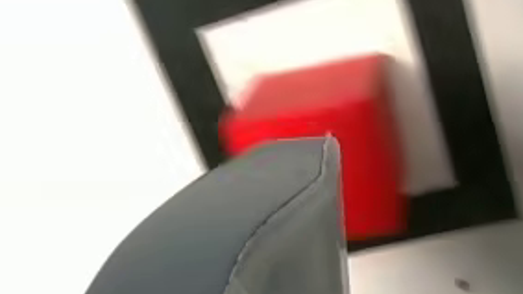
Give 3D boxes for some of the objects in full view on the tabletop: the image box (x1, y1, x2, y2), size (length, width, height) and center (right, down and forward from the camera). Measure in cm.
red cube: [220, 55, 407, 240]; [4.4, 4.1, 4.1]; [1.9, -0.1, 21.1] cm

